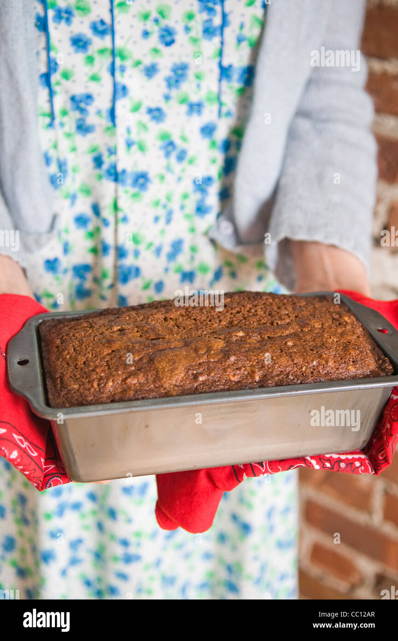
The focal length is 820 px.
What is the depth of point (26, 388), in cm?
51.3
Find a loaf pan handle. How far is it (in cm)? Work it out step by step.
Location: (27, 366)
Opposite edges: (25, 322), (36, 413)
Size in pixels = √((36 − 25)² + (413 − 322)²) = 92 px
True size ≈ 5.9 cm
Distance = focal length × true size / size in pixels = 820 × 5.9 / 92 = 52.6 cm
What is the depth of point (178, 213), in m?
0.753
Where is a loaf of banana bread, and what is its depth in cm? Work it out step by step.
Location: (204, 348)
Opposite edges: (42, 358), (370, 338)
Size in pixels = √((370 − 42)² + (358 − 338)²) = 329 px
True size ≈ 22.5 cm
Distance = focal length × true size / size in pixels = 820 × 22.5 / 329 = 56.1 cm
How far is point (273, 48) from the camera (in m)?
0.686
